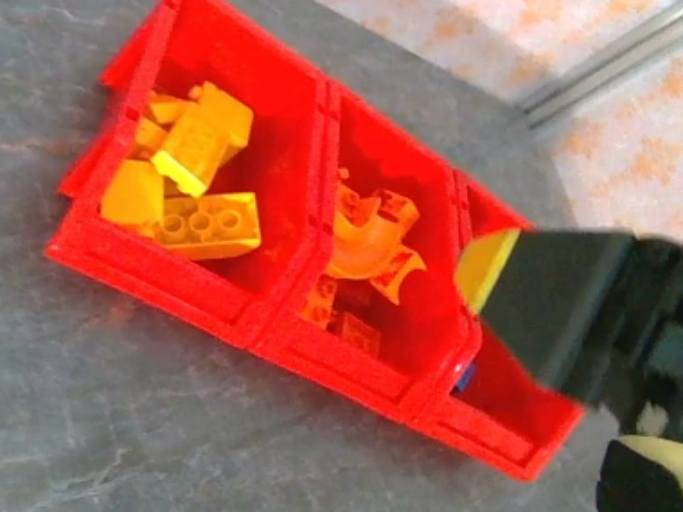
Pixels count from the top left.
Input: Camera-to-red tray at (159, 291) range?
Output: 34.5 cm
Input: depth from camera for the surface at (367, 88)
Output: 64.6 cm
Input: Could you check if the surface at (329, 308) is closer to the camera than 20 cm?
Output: nope
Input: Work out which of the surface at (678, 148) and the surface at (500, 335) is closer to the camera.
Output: the surface at (500, 335)
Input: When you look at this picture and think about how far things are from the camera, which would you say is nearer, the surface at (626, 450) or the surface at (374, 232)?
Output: the surface at (626, 450)
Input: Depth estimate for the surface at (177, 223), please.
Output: 39.2 cm
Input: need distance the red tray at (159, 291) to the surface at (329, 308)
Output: 12.3 cm
